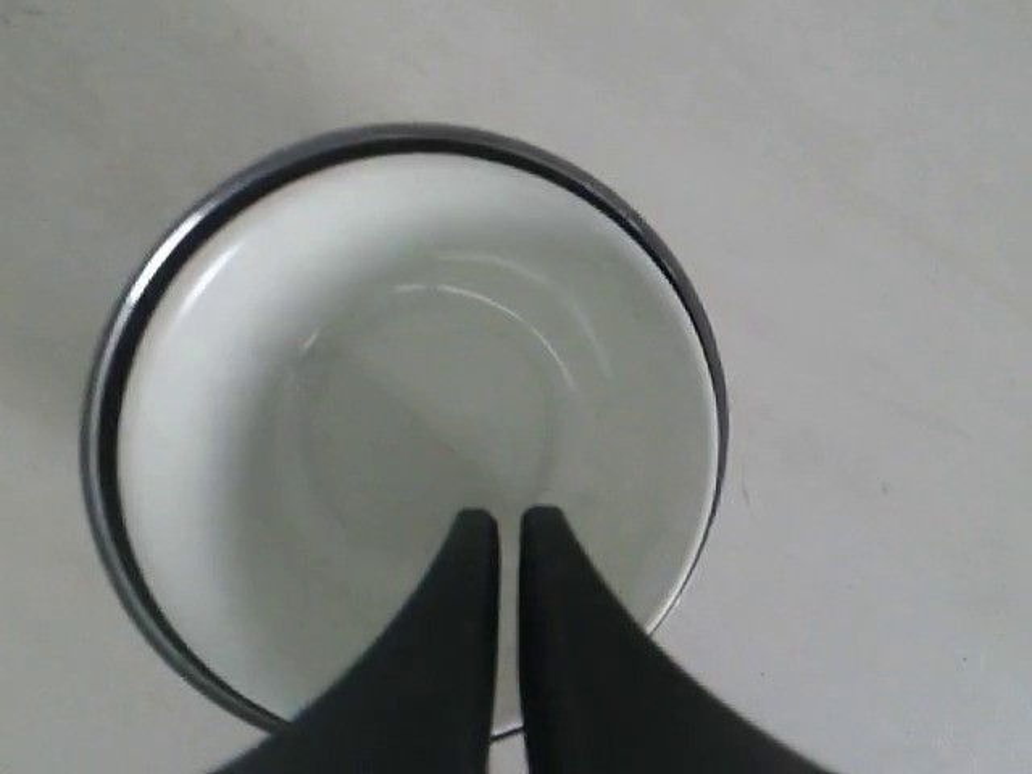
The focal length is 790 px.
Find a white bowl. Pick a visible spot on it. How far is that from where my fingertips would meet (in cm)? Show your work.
Where the fingertips would meet: pixel (510, 566), depth ≈ 12.0 cm
White bowl: pixel (407, 326), depth ≈ 23.8 cm
Ahead = object depth − fingertip depth = 23.8 − 12.0 = 11.8 cm
Right of the fingertips ≈ -3.1 cm
Down from the fingertips ≈ -4.0 cm
Distance = √(ahead² + right² + down²) = √(11.8² + (-3.1)² + (-4.0)²) = 12.8 cm
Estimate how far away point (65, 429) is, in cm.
23.8
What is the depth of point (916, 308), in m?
0.276
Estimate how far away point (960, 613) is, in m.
0.271
